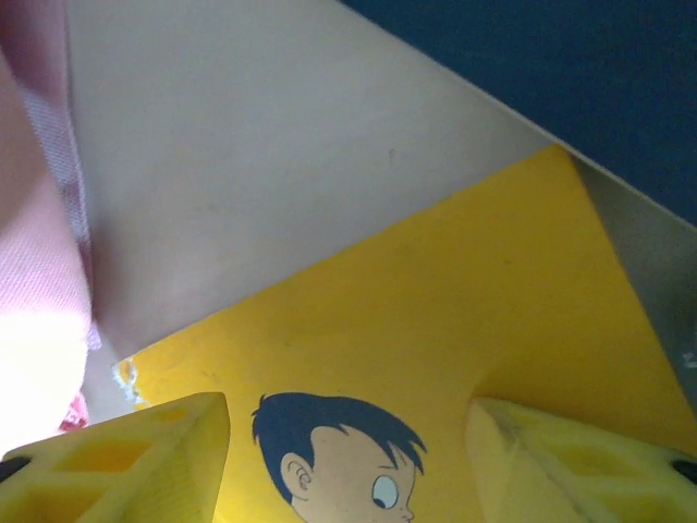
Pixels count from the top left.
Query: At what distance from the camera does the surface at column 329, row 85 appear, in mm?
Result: 89mm
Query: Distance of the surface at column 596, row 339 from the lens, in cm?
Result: 8.3cm
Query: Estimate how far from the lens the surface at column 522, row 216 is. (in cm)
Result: 8.1cm
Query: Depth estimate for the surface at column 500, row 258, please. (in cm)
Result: 8.5cm
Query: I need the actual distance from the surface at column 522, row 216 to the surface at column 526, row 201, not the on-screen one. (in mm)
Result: 3mm
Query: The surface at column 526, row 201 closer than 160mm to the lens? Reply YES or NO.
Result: YES
